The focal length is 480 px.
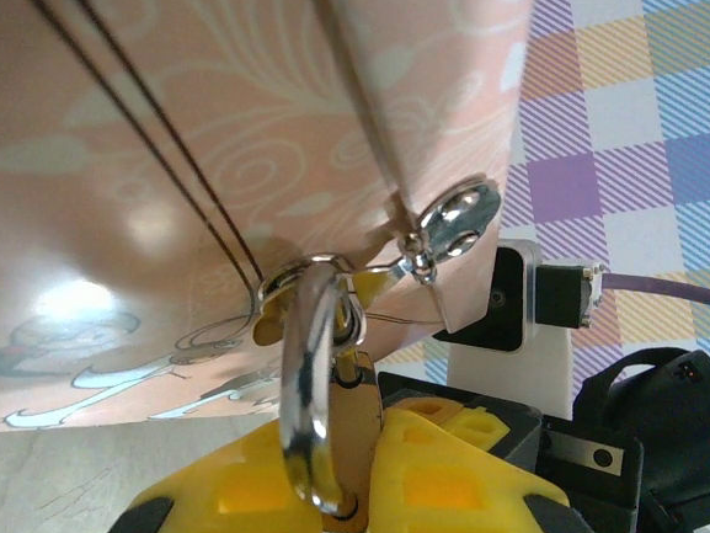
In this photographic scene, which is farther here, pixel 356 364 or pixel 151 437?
pixel 151 437

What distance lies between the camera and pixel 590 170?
0.67 meters

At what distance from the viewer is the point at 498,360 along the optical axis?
194mm

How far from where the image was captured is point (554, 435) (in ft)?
0.58

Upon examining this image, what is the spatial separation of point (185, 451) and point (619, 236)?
0.63 meters

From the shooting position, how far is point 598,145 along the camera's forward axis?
66.7 cm

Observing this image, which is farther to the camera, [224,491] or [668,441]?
[668,441]

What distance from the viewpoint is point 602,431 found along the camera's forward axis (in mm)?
176

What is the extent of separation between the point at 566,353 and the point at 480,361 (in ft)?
0.11

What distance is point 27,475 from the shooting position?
14.4 cm

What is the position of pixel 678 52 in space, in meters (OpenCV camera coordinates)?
(0.433, -0.287, 0.650)

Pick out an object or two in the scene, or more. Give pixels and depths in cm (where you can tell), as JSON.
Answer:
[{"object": "brass padlock", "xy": [367, 425], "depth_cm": 8.4}, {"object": "silver clasp", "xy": [453, 216]}, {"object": "pink tin", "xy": [201, 149]}]

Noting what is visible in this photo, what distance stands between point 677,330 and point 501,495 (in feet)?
2.32

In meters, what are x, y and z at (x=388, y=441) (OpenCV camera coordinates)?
(0.005, 0.029, 0.079)

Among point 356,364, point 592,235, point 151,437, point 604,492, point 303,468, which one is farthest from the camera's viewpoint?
point 592,235

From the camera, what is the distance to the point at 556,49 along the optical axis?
2.234ft

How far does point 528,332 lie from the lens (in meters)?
0.18

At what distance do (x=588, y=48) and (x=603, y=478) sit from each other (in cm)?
67.4
